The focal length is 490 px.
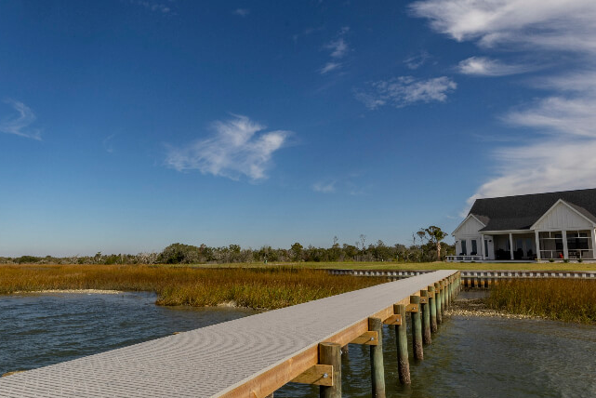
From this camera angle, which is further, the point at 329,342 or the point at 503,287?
the point at 503,287

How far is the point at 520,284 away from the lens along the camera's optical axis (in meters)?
23.2

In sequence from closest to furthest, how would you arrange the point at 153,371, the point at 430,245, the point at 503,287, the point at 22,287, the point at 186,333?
the point at 153,371, the point at 186,333, the point at 503,287, the point at 22,287, the point at 430,245

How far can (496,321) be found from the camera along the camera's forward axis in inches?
727

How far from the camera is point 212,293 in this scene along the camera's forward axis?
885 inches

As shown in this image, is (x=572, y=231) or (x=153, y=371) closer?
(x=153, y=371)

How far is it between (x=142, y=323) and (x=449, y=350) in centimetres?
1017

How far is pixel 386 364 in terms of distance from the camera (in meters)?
12.2

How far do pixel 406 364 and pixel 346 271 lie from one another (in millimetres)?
24045

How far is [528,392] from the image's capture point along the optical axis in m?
9.69

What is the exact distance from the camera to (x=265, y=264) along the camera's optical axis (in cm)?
5238

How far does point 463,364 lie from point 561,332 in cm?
587

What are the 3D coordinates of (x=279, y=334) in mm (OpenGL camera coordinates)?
(-312, -2014, -7138)

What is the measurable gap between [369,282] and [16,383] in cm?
2258

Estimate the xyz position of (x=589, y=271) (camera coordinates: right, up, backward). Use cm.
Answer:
(1642, -432, -3021)

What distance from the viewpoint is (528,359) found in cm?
1237

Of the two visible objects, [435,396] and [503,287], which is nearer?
[435,396]

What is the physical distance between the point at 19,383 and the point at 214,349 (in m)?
2.39

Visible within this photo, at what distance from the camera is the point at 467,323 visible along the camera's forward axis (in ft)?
59.9

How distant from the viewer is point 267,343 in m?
6.38

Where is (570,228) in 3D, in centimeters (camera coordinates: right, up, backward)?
(2062, -242, -4045)

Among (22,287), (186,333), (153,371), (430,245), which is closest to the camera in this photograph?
(153,371)

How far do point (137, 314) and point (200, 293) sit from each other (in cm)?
394
